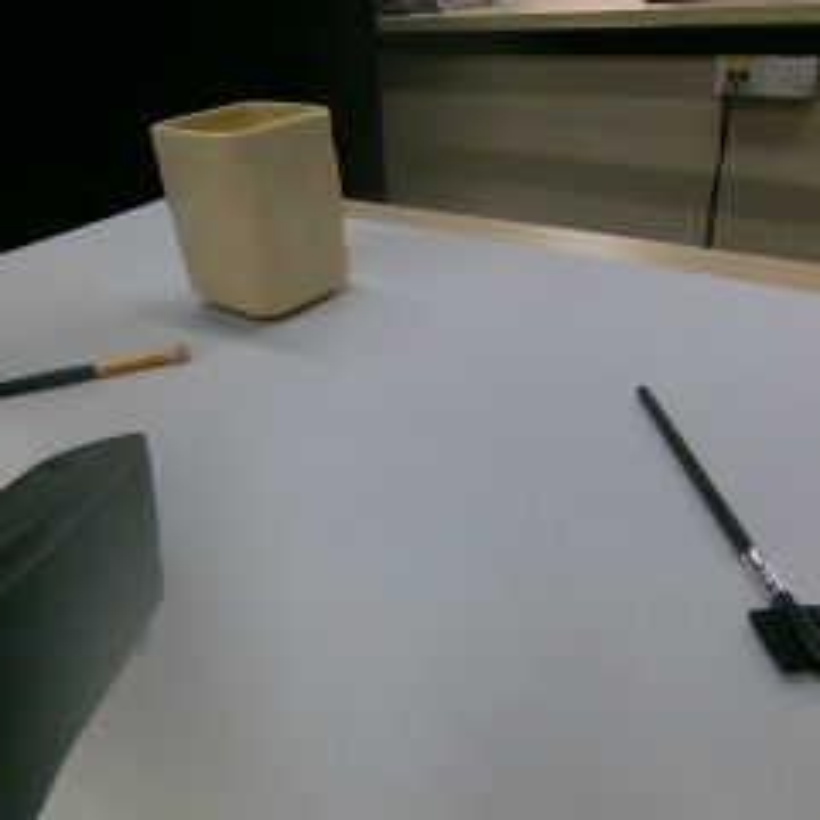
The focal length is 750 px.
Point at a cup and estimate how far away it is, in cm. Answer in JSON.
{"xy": [247, 152], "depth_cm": 39.1}
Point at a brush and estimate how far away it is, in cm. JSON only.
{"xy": [804, 640], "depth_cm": 21.3}
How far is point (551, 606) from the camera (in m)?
0.24
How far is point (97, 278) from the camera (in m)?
0.54
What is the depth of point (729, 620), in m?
0.23
